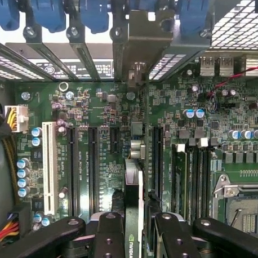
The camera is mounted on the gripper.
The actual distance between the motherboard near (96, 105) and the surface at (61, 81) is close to 4.0cm.
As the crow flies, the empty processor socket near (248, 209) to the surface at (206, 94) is 12.5cm.
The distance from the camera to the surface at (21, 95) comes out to 20.8cm.
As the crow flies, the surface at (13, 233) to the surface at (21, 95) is 12.3cm.
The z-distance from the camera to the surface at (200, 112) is 21.1cm.
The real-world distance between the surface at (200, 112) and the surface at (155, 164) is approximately 6.5cm.
